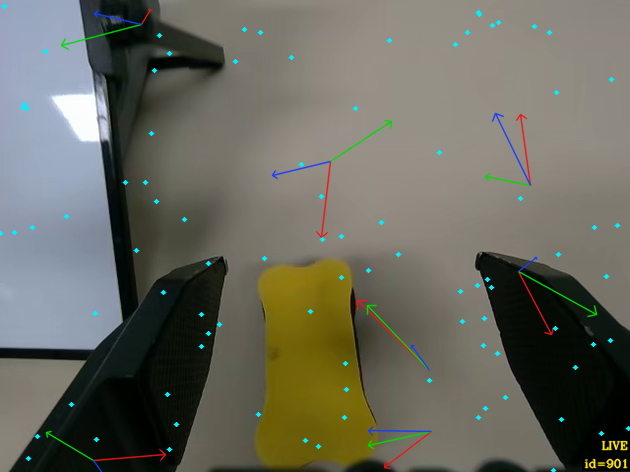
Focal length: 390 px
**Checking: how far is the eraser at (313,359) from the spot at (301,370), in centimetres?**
~0.6cm

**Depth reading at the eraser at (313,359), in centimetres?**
~13.9cm

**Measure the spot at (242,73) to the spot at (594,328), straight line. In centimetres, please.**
~16.8cm

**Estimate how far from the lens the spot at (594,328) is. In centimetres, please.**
~6.4cm

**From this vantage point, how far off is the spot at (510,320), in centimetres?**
~8.6cm

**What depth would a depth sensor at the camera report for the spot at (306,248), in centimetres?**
~16.9cm

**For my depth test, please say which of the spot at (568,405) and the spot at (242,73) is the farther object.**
the spot at (242,73)

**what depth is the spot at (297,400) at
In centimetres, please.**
~13.4cm

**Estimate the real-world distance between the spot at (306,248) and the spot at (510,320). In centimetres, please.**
~9.6cm

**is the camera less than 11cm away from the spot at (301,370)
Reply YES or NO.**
NO

